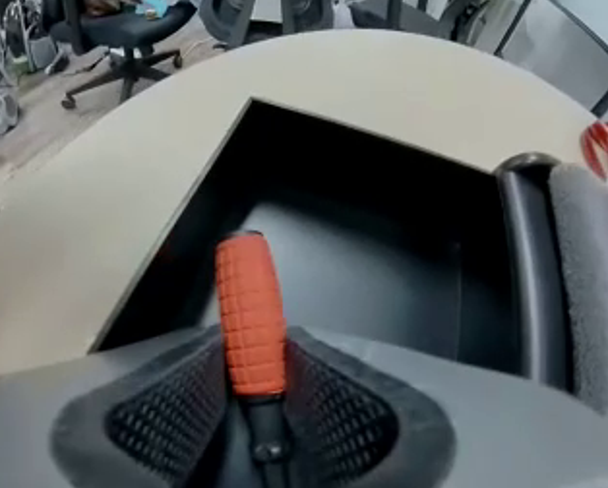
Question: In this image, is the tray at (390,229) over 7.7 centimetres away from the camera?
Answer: Yes

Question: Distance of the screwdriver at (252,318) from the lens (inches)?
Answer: Roughly 4.2 inches

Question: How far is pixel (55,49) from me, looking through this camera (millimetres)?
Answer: Roughly 1015 millimetres

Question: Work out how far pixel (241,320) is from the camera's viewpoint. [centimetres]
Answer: Roughly 10.5 centimetres

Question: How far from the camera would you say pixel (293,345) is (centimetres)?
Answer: Roughly 10.3 centimetres

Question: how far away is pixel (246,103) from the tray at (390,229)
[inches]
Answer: Roughly 4.1 inches

